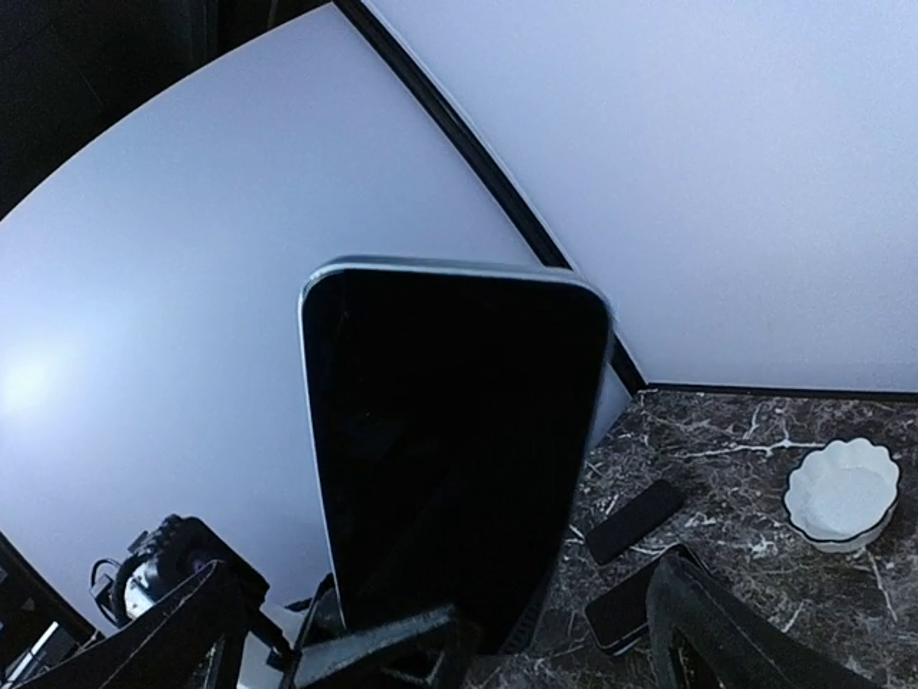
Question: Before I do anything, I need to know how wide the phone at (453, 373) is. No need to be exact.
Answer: Approximately 7 centimetres

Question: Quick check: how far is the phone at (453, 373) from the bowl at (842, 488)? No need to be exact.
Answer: Approximately 55 centimetres

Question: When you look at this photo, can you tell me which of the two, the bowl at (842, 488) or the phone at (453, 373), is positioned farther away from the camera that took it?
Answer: The bowl

